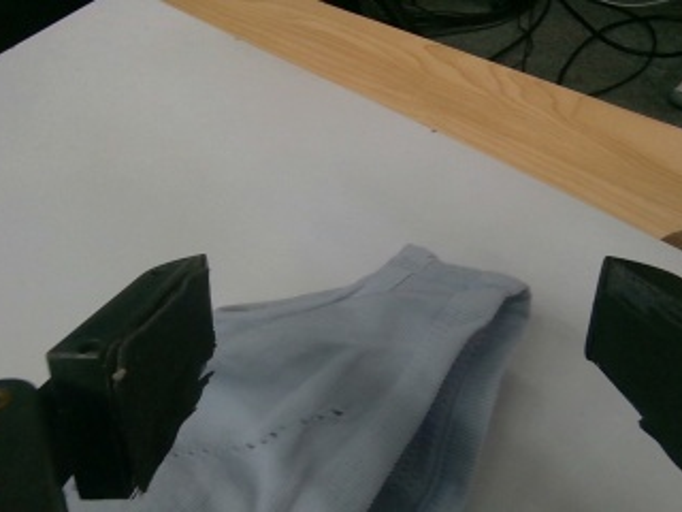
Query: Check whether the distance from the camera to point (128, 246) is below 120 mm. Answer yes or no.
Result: no
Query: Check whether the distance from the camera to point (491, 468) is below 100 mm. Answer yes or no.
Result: no
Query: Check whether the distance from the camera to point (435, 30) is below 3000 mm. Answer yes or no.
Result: yes
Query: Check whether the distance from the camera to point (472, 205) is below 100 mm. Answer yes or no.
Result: no
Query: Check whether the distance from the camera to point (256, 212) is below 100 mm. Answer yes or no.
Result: no
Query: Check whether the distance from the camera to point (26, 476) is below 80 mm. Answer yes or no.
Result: yes
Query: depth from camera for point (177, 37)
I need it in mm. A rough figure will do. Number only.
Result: 396
